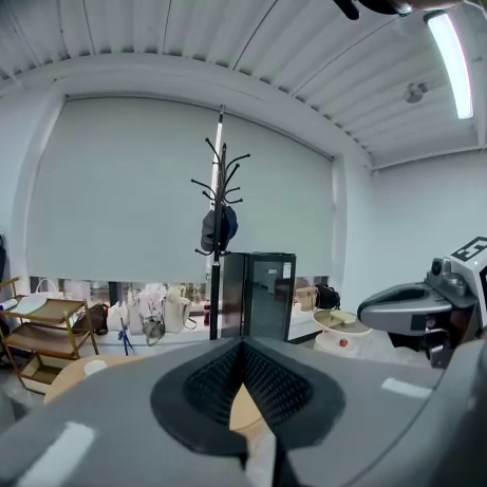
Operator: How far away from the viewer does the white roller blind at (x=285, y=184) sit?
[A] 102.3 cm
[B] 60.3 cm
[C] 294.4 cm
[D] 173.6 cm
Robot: [D]
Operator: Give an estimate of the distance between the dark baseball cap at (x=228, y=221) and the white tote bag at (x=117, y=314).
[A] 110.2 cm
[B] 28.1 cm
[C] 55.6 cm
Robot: [A]
